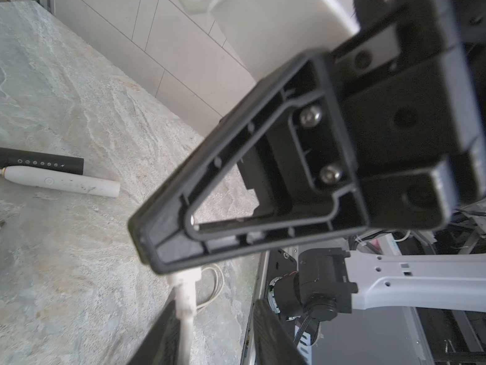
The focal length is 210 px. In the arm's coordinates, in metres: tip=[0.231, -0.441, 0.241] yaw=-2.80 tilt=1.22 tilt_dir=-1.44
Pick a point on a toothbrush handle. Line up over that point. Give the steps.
Toothbrush handle: at (29, 176)
Spot straight below the gripper: (125, 347)
Offset right in the picture ≈ -0.166 m
Offset up in the picture ≈ 0.160 m
Picture right, in the arm's axes = (cos(yaw), sin(yaw)) = (cos(-2.80), sin(-2.80)) = (-0.942, -0.335)
Picture up, in the arm's axes = (-sin(yaw), cos(yaw)) = (0.335, -0.942)
Move = offset right × picture right + offset up × picture up = -0.166 × (-0.942, -0.335) + 0.160 × (0.335, -0.942) = (0.210, -0.095) m
Goal = tip + move = (0.231, -0.441) + (0.210, -0.095) = (0.441, -0.536) m
Distance to move = √(0.210² + (-0.095)²) = 0.230 m
Lined up to begin with (within 0.02 m)? 0.230 ≥ 0.02, so no
